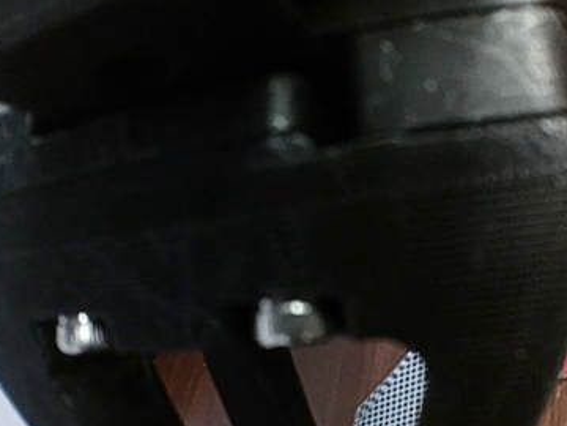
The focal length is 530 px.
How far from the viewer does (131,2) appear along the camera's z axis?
0.030 meters

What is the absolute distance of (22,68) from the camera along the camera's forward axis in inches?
1.36

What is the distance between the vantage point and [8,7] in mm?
32

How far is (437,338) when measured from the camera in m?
0.038

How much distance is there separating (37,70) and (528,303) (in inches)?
1.56

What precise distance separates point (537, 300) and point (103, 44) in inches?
1.40

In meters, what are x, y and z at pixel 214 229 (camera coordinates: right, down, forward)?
(-0.005, 0.001, 0.040)

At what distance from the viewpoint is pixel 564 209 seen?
3.3 cm

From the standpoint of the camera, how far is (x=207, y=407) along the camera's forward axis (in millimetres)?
411

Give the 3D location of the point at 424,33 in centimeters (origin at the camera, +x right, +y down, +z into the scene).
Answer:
(1.0, -1.3, 3.5)

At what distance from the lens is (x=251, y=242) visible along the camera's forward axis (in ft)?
0.128

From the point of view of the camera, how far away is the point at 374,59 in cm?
3.5

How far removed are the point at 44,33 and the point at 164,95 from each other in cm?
1.1

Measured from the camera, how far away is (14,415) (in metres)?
0.517

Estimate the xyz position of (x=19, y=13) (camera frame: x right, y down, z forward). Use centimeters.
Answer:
(-1.8, -1.3, 3.1)

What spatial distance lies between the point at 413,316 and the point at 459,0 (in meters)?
0.023
